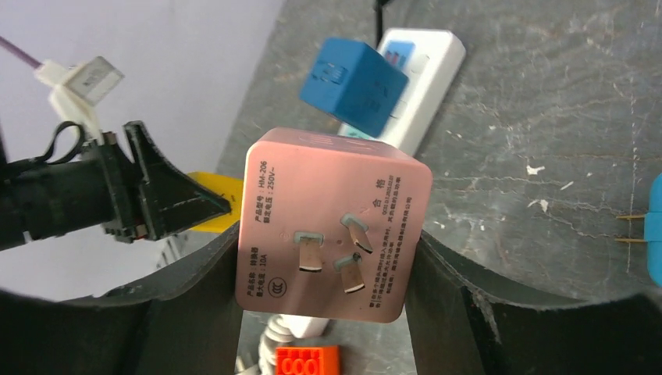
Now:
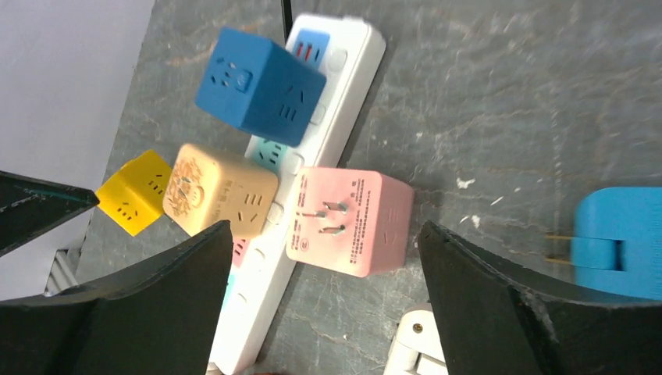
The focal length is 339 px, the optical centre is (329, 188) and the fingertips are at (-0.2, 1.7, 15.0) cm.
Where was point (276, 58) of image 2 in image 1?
[367, 58]
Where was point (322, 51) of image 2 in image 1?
[406, 57]
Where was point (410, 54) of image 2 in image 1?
[488, 58]
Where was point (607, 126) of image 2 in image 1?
out of view
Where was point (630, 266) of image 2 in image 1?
out of view
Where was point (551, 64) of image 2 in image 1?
[631, 56]
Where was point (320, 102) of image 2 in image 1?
[401, 99]
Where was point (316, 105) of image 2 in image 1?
[397, 101]
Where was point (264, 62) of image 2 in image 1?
[357, 59]
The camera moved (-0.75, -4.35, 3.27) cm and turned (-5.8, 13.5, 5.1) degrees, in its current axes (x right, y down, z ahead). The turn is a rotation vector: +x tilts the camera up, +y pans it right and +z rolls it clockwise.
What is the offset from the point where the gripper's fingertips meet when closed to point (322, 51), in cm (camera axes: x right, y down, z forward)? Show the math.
Same point in image 1: (406, 57)
Lens distortion: small
Without the rotation = (406, 57) rotated by (5.8, -13.5, -5.1) degrees = (313, 16)
Disparity in y = 16 - 51 = -35 px
Pixels from centre = 16 - 188 = -172 px
Depth = (focal length · move down - pixels from centre · move ahead) / disparity = (339 · (-4.35) - (-172) · 3.27) / (-35) = (-1474.65 - (-562.44)) / (-35) = -912.21 / (-35) = 26.1 cm
Right of the camera = (x - centre x) · depth / focal length = (322 - 329) · 26.1 / 339 = -0.5 cm
Down from the camera = (y - centre y) · depth / focal length = (51 - 188) · 26.1 / 339 = -10.5 cm
From the fingertips = (right, down, depth) - fingertips = (-0.5, -10.5, 26.1) - (-0.2, 1.7, 15.0) = (-0.3, -12.2, 11.1) cm
Would closing now pinch that exact spot? no
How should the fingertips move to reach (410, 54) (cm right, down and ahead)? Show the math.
Same point in image 1: (488, 58)
Lens distortion: small
Without the rotation = (488, 58) rotated by (5.8, -13.5, -5.1) degrees = (391, 18)
Disparity in y = 18 - 54 = -36 px
Pixels from centre = 18 - 188 = -170 px
Depth = (focal length · move down - pixels from centre · move ahead) / disparity = (339 · (-4.35) - (-170) · 3.27) / (-36) = (-1474.65 - (-555.9)) / (-36) = -918.75 / (-36) = 25.5 cm
Right of the camera = (x - centre x) · depth / focal length = (410 - 329) · 25.5 / 339 = 6.1 cm
Down from the camera = (y - centre y) · depth / focal length = (54 - 188) · 25.5 / 339 = -10.1 cm
From the fingertips = (right, down, depth) - fingertips = (6.1, -10.1, 25.5) - (-0.2, 1.7, 15.0) = (6.3, -11.8, 10.5) cm
Would closing now pinch that exact spot? no
